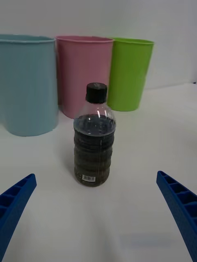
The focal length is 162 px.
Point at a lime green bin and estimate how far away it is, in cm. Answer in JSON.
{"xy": [128, 74], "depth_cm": 50.6}
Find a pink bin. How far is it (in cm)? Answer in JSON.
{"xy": [81, 74], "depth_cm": 42.8}
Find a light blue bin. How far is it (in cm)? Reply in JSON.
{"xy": [25, 86], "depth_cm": 35.7}
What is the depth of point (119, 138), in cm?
44.3
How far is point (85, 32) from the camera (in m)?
0.513
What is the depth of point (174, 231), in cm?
23.3
